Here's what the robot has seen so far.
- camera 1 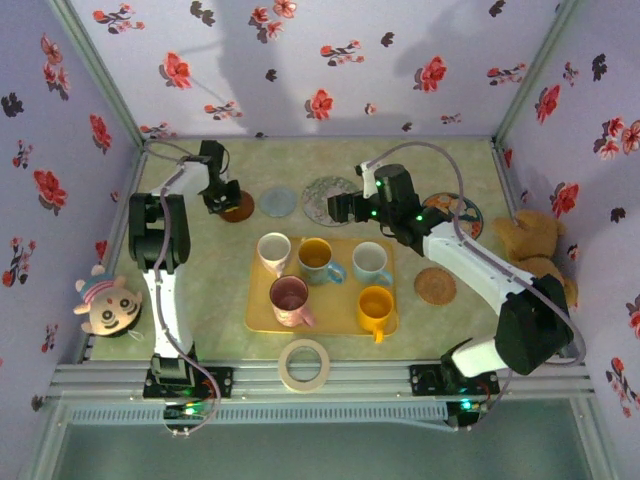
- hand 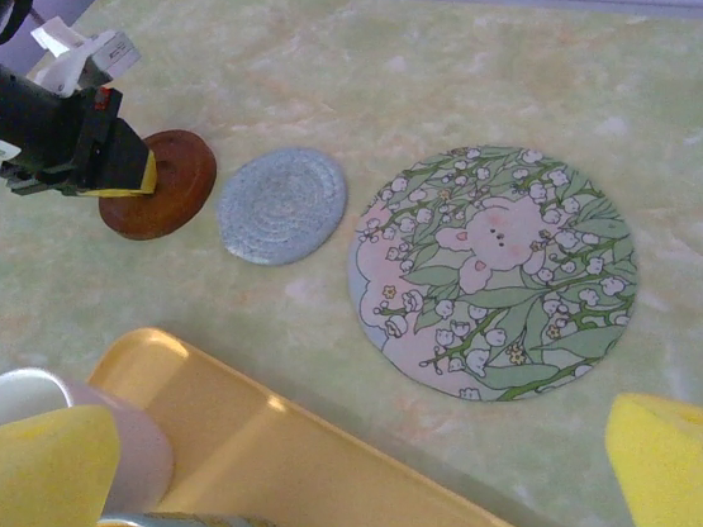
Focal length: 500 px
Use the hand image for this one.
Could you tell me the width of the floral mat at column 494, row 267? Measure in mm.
180 mm
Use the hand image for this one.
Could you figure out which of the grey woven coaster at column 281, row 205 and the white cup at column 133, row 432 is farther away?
the grey woven coaster
